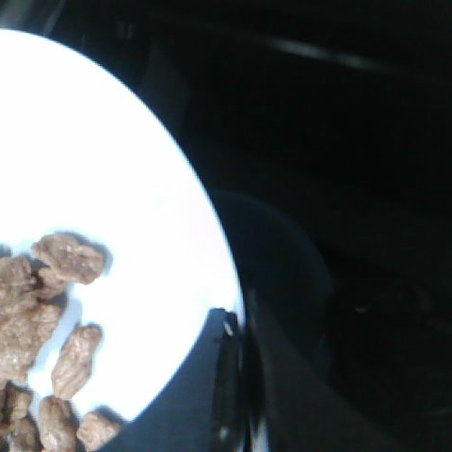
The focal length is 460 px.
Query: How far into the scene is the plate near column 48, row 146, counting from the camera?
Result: Around 14.2 centimeters.
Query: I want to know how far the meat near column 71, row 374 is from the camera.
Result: Somewhere near 14.9 centimeters.
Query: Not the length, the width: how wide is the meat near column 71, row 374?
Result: Approximately 1.0 centimeters.
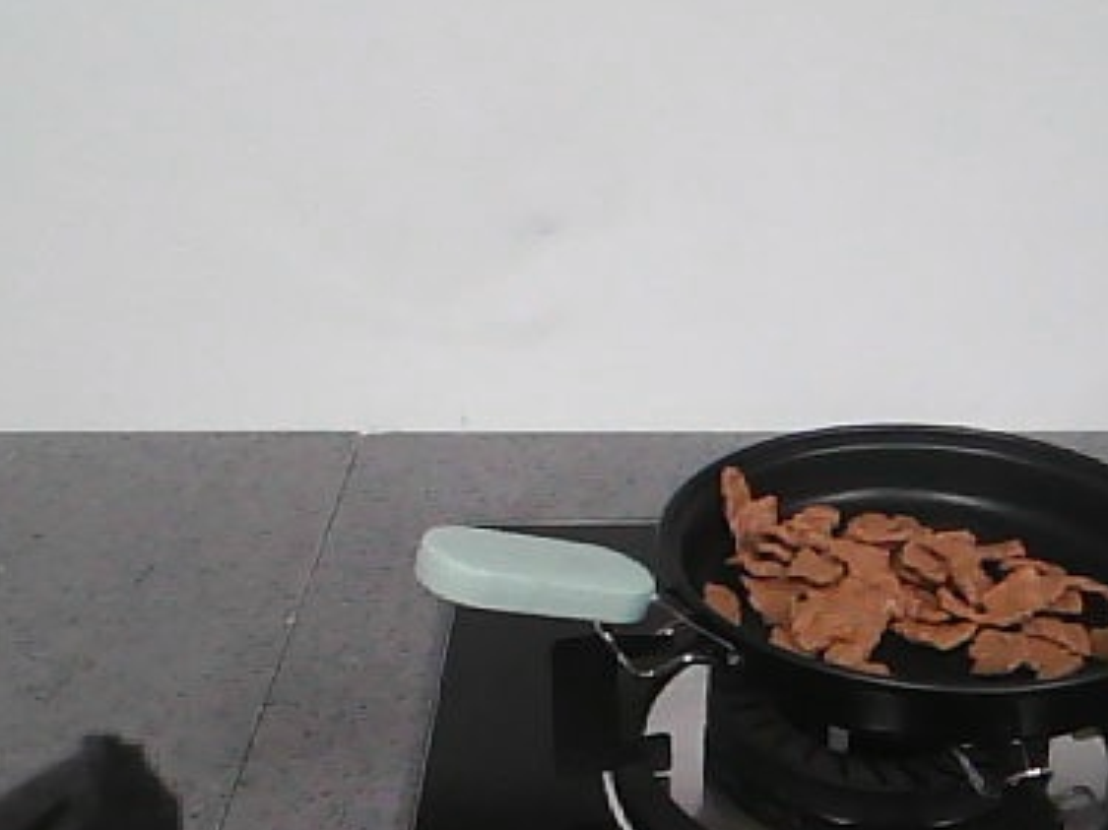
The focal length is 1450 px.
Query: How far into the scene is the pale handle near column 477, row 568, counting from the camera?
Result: Around 35.9 centimeters.
